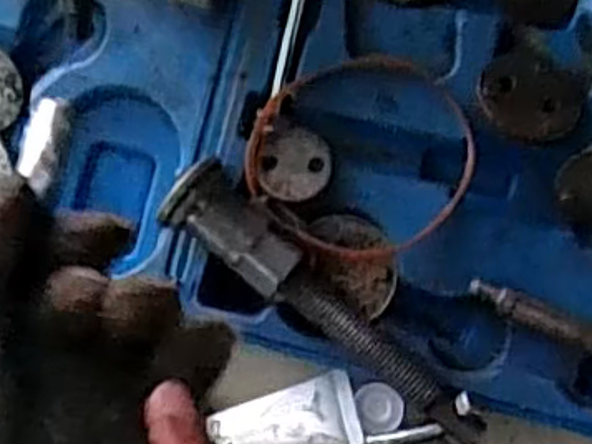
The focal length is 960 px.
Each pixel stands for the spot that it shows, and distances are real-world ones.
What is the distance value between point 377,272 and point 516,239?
0.058 m

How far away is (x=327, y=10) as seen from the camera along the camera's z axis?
1.281ft

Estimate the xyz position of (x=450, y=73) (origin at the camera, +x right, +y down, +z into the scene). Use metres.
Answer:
(0.062, -0.059, 0.382)

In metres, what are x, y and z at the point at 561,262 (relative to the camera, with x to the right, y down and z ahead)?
(0.104, 0.016, 0.377)

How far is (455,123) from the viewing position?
378 mm

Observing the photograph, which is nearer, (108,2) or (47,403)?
(47,403)

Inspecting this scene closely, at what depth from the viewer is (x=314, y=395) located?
39.4cm

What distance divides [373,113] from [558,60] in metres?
0.077

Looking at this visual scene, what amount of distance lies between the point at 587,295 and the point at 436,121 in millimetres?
90

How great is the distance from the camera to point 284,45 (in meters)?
0.391

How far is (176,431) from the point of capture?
24.8 centimetres

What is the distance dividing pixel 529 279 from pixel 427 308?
0.044 meters

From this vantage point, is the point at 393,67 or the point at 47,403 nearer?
the point at 47,403

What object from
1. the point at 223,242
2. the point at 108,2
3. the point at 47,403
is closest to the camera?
the point at 47,403

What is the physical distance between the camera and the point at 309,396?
39.3 cm

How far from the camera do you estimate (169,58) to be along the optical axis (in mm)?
401

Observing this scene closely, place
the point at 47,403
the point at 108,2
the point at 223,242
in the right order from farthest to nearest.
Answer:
1. the point at 108,2
2. the point at 223,242
3. the point at 47,403

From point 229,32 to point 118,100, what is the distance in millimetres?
56

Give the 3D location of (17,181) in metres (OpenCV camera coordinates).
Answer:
(-0.079, -0.011, 0.271)

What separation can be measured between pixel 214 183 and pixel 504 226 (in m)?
0.116

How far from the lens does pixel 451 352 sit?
0.392 meters

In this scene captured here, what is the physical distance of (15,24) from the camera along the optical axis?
41.2 cm

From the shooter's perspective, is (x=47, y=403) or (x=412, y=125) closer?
(x=47, y=403)
